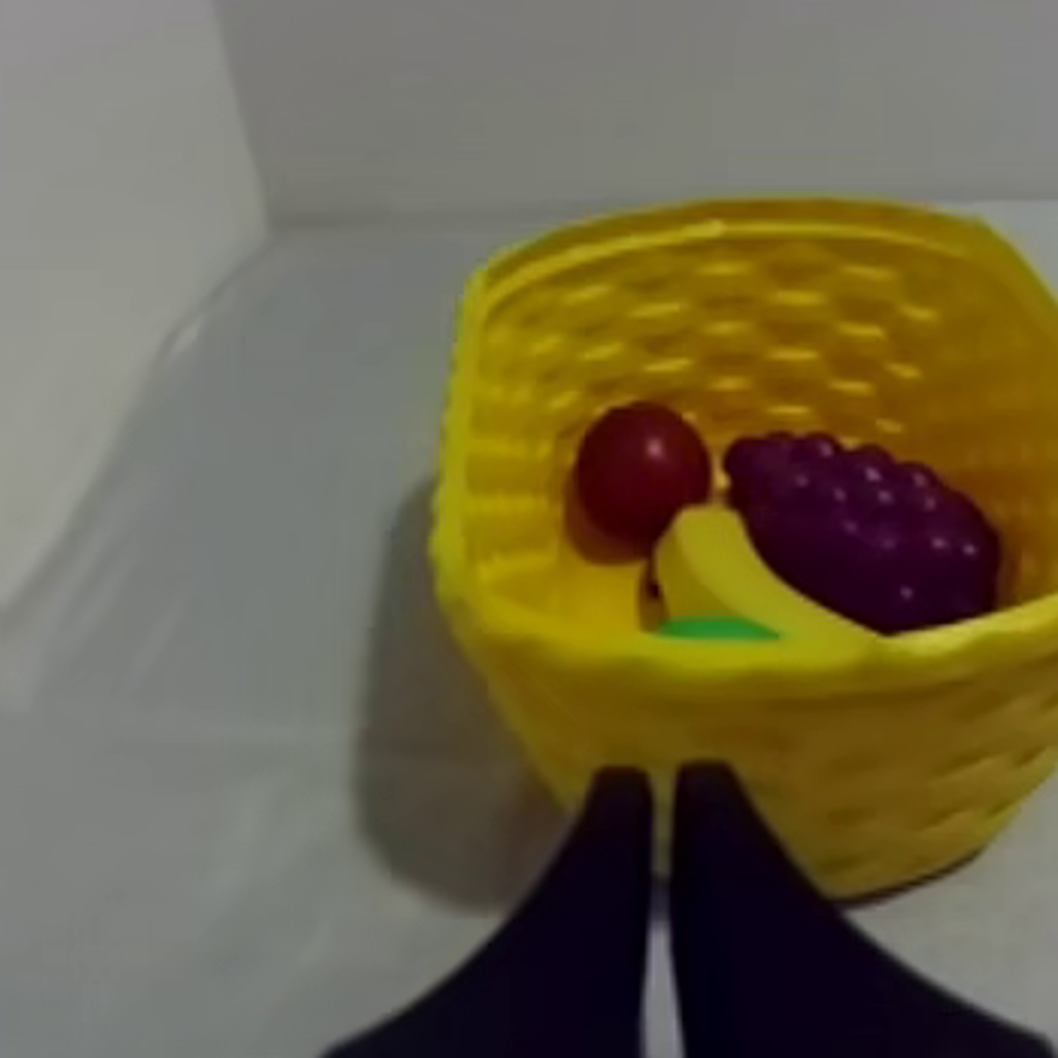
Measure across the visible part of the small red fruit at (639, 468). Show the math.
Real span ≈ 5.0 cm
Edge pixels: (585, 518), (688, 425)
Span in pixels = √((688 - 585)² + (518 - 425)²) = 139 px
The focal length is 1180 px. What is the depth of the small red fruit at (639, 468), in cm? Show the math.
Distance from the camera = focal length × real span / span in pixels = 1180 × 5.0 / 139 = 42.4 cm
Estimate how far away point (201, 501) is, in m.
0.510
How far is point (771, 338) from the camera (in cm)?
44.4
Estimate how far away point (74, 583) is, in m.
0.477
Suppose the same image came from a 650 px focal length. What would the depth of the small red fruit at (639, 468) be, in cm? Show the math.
Distance from the camera = focal length × real span / span in pixels = 650 × 5.0 / 139 = 23.4 cm
